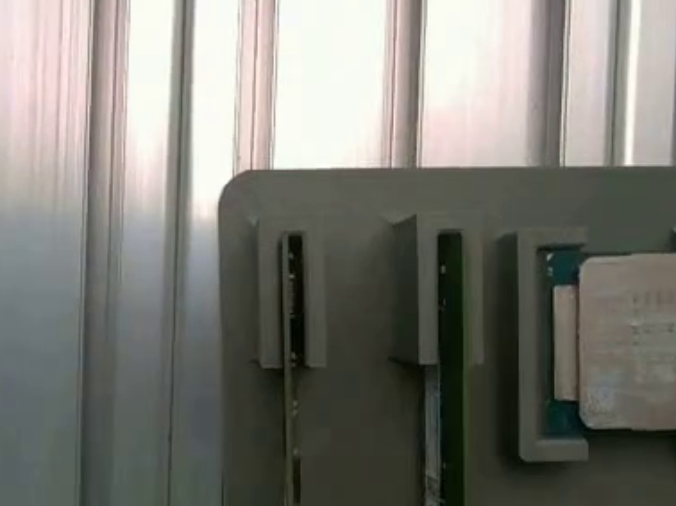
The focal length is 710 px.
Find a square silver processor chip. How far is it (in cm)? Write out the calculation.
Pixel: (657, 371)
Endpoints: (659, 254), (659, 430)
Apparent size = 430 - 254 = 176 px
Physical size ≈ 4.3 cm
Distance = focal length × physical size / apparent size = 710 × 4.3 / 176 = 17.3 cm
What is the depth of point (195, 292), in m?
0.189
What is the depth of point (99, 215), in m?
0.190
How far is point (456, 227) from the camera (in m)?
0.160
